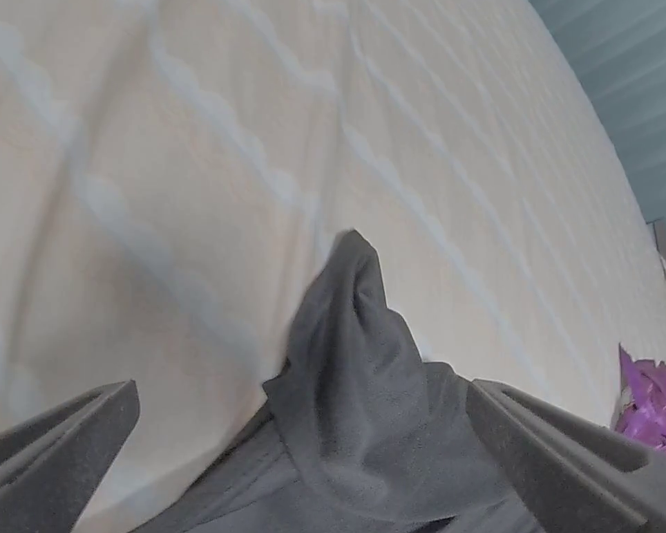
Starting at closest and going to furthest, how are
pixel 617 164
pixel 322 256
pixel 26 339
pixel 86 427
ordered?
pixel 86 427, pixel 26 339, pixel 322 256, pixel 617 164

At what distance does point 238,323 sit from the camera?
158mm

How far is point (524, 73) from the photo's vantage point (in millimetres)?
507

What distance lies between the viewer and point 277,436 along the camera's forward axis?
15.1 cm

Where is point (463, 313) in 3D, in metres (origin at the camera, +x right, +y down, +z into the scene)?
(0.095, 0.035, 0.258)

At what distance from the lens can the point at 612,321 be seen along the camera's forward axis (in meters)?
0.53

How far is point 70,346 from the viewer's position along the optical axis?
11.5 centimetres

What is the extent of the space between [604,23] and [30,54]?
5.189 feet

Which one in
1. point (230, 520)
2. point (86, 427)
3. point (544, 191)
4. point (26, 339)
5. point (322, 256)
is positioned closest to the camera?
point (86, 427)

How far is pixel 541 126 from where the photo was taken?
0.48 meters

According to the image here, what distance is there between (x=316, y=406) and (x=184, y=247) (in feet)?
0.31

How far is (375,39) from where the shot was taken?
0.26 metres

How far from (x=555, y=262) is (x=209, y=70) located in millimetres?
416

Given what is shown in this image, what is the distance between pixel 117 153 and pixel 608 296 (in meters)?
0.70

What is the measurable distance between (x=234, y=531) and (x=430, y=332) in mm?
158

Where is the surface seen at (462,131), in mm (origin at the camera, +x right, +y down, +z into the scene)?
(124, -124, 314)

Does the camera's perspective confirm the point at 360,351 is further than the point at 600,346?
No

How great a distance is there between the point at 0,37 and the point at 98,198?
0.10 metres

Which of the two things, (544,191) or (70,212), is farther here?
(544,191)

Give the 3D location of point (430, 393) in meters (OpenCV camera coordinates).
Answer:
(0.055, 0.072, 0.200)

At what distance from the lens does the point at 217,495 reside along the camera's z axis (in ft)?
0.43

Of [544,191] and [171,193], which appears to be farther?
[544,191]

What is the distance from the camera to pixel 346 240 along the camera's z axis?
19.6 cm
